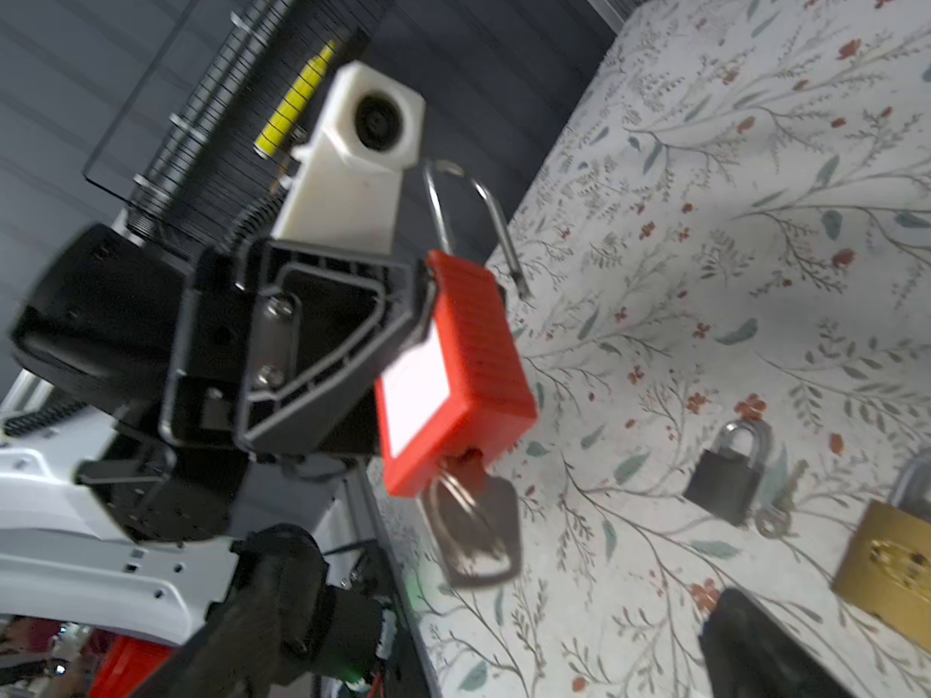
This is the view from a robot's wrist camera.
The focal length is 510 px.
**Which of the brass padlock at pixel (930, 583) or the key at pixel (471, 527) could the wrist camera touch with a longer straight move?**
The brass padlock

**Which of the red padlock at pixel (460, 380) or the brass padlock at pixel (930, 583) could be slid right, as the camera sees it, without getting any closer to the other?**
The brass padlock

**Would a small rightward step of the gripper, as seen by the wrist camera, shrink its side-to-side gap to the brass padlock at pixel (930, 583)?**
Yes

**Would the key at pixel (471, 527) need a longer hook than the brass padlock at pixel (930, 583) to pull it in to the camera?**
No

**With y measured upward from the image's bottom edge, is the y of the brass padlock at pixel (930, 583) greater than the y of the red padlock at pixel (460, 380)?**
No

